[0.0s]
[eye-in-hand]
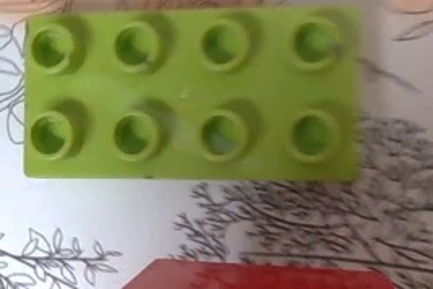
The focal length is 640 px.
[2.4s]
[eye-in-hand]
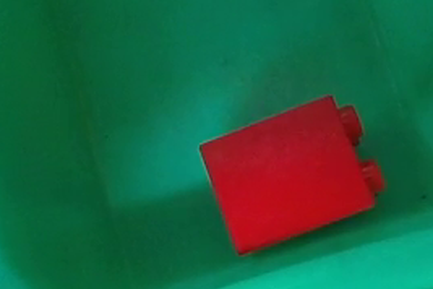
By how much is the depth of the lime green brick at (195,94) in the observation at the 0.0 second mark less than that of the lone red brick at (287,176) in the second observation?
5 cm
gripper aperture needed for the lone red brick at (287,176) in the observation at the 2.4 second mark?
4 cm
